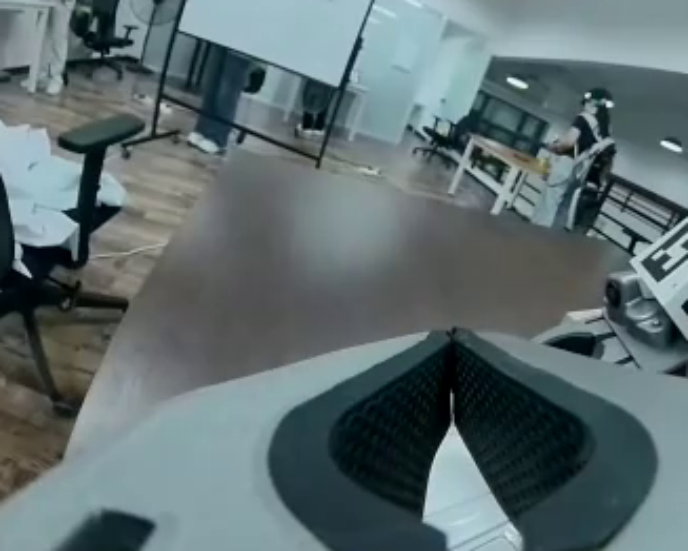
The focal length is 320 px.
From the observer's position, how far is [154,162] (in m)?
2.010

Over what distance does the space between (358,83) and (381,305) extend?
4.836 meters

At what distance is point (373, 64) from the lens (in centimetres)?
415.1

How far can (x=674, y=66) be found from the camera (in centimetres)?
138.0

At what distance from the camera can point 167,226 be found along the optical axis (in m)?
1.590

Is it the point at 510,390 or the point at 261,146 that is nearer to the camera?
the point at 510,390

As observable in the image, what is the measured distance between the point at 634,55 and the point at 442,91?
310.8 centimetres

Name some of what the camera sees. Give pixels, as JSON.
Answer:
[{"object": "white pack", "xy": [461, 520]}]

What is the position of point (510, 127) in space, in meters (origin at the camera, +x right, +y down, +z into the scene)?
(2.757, -2.439, 4.461)

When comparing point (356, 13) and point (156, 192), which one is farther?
point (156, 192)

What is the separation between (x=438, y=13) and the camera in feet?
11.698

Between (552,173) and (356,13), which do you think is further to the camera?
(552,173)

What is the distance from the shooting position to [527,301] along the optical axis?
0.436 meters

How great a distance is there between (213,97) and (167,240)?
134.1 cm

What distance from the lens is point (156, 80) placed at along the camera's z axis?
144.16 inches

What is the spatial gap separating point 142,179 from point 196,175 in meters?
0.369

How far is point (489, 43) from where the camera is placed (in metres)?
3.706

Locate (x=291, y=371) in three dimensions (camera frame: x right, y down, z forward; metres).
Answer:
(-0.015, 0.027, 0.097)
